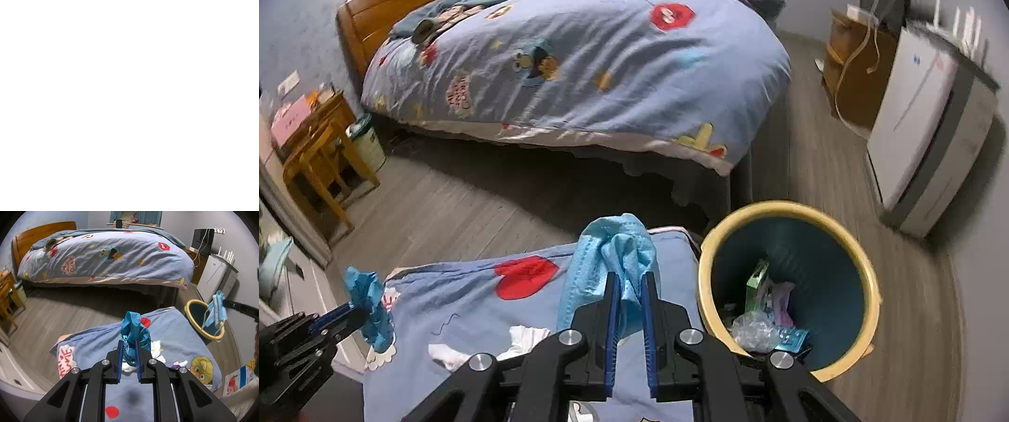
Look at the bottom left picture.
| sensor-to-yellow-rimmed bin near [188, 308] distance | 16.2 inches |
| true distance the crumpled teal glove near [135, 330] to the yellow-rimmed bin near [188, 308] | 16.0 inches |
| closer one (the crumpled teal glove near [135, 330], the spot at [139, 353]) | The spot at [139, 353] |
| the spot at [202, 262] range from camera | 39.3 inches |
